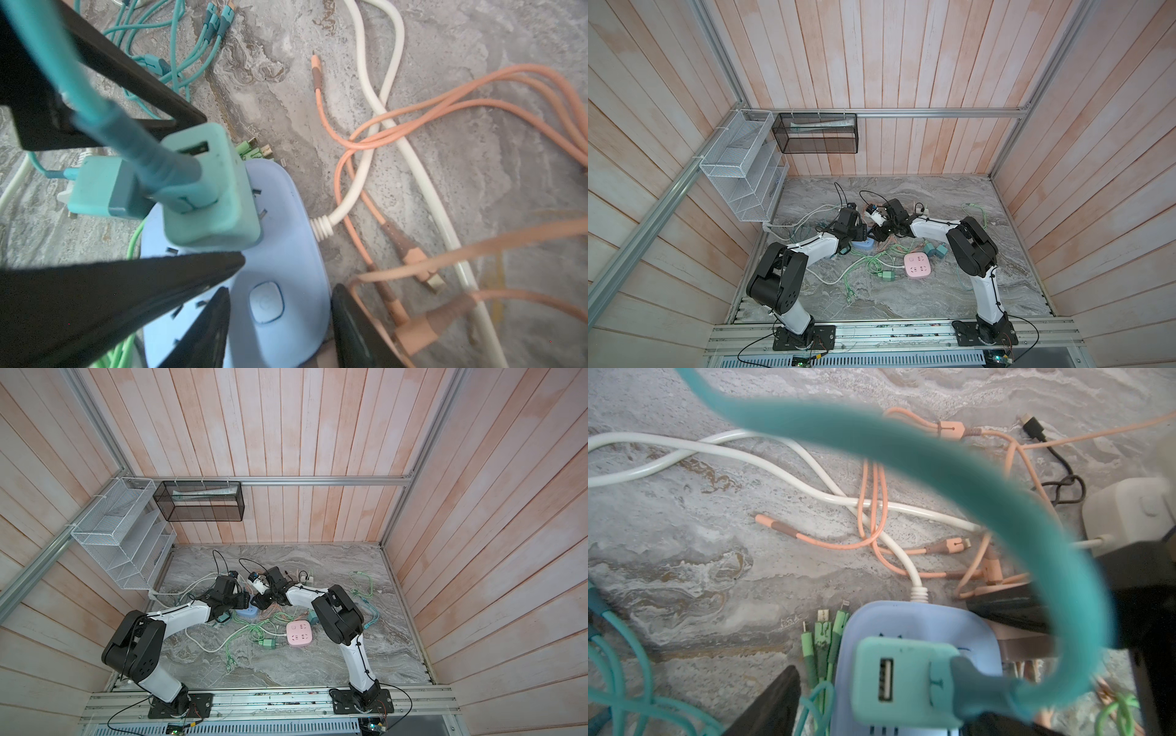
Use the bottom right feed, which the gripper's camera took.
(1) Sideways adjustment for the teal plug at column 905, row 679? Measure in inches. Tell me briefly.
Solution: Just about 0.4 inches to the right.
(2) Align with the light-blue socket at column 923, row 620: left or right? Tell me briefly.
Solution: Right, no doubt.
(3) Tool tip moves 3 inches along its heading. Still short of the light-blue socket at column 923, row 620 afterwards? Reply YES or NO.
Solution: NO.
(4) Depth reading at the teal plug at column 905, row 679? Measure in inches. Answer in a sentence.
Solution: I'd estimate 2.8 inches.
